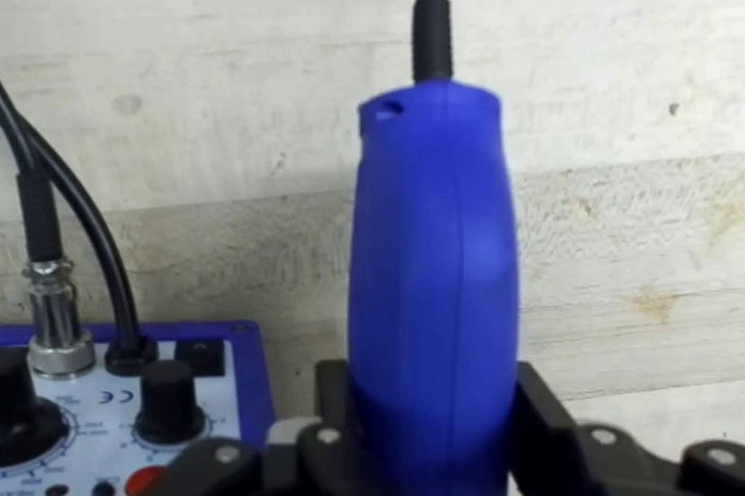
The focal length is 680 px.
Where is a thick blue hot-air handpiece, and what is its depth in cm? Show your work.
Position in the image: (433, 275)
Edges: (349, 311), (516, 316)
Apparent size = sqrt((516 - 349)^2 + (316 - 311)^2) = 167 px
True size ≈ 3.4 cm
Depth = focal length * true size / apparent size = 680 * 3.4 / 167 = 13.8 cm
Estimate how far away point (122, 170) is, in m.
0.21
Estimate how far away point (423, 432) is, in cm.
13.9
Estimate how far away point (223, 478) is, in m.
0.11
